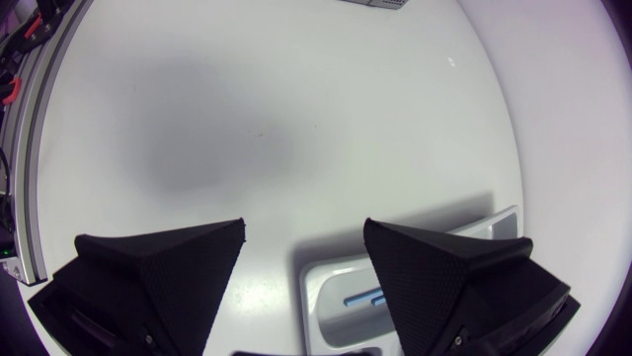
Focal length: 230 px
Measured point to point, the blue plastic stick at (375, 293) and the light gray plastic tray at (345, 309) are 3.5 cm apart.
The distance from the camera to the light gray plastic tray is 18.5 cm.
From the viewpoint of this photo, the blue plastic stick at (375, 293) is 19.3 cm away.
